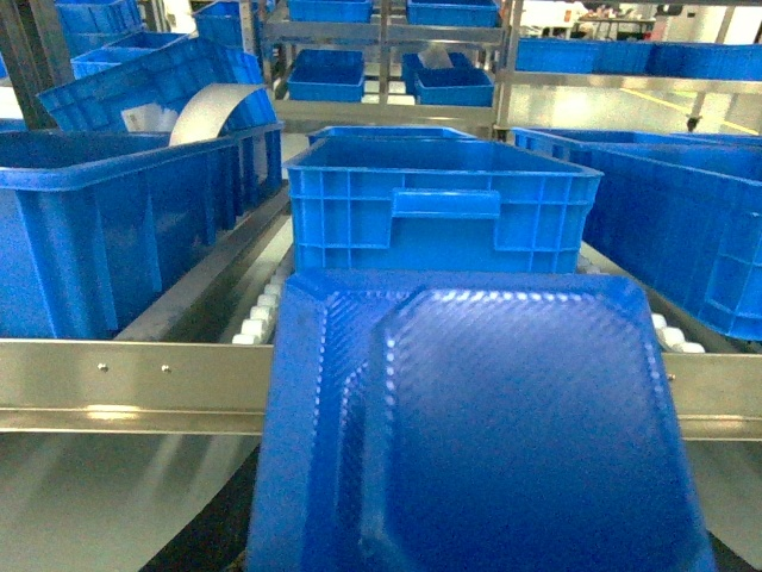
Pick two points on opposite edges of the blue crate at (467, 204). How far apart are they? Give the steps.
Physical size ~ 29.5 cm
Endpoints: (291, 202), (589, 206)
Apparent size = sqrt((589 - 291)**2 + (206 - 202)**2) = 298 px
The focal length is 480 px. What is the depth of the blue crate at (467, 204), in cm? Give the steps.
Distance from the camera = focal length * physical size / apparent size = 480 * 29.5 / 298 = 47.5 cm
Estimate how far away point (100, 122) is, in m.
0.840
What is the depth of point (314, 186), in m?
0.459
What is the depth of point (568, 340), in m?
0.079
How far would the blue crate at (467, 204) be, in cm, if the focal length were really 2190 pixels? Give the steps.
Distance from the camera = focal length * physical size / apparent size = 2190 * 29.5 / 298 = 216.8 cm
